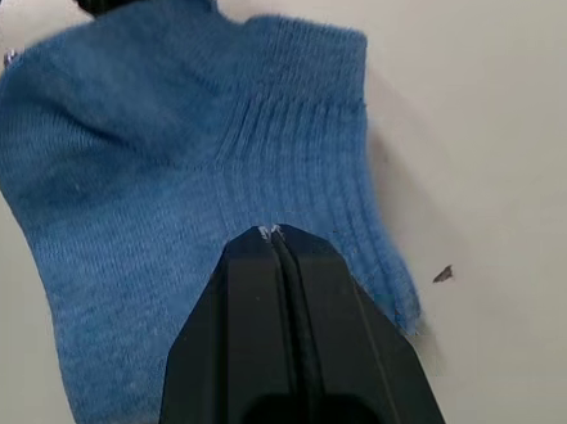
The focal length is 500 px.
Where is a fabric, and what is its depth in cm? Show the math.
Location: (166, 127)
Opposite edges: (29, 244), (364, 134)
Apparent size = √((364 - 29)² + (244 - 134)²) = 353 px
Real size ≈ 9.5 cm
Depth = focal length × real size / apparent size = 500 × 9.5 / 353 = 13.5 cm
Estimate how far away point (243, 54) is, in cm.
15.1
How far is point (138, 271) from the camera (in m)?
0.127
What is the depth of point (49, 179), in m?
0.136
